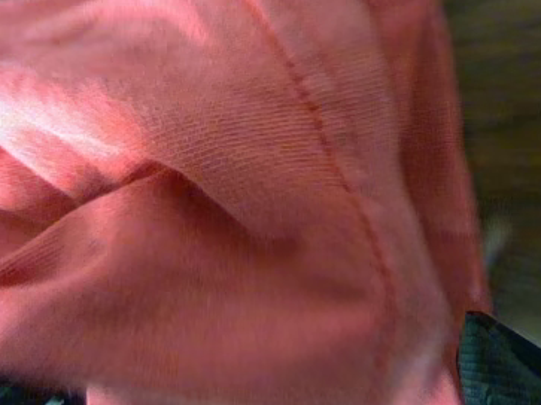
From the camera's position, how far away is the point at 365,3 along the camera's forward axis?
9.6cm

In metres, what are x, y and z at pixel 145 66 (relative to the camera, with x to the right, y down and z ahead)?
(-0.027, -0.030, 0.104)

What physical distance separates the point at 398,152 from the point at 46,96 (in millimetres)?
78

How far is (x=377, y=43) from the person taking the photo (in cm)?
9.6

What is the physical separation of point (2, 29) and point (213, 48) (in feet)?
0.197

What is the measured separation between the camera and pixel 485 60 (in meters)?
0.093

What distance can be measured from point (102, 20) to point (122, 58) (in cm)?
1.4

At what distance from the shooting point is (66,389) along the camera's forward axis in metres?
0.086

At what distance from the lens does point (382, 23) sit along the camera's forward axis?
0.096 m

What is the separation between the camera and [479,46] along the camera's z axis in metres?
0.093

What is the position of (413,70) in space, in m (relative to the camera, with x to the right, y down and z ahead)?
(0.029, -0.027, 0.096)

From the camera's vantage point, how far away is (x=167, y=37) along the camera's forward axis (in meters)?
0.104

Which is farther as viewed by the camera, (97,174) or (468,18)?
(97,174)

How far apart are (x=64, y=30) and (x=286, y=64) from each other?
57 millimetres

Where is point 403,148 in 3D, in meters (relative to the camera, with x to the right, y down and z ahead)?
(0.028, -0.011, 0.101)

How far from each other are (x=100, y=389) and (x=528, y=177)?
3.60 inches

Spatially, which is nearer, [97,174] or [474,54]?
[474,54]

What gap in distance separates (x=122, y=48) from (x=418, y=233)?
0.249ft

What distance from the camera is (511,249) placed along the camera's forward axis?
0.099m

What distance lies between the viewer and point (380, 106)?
0.097m
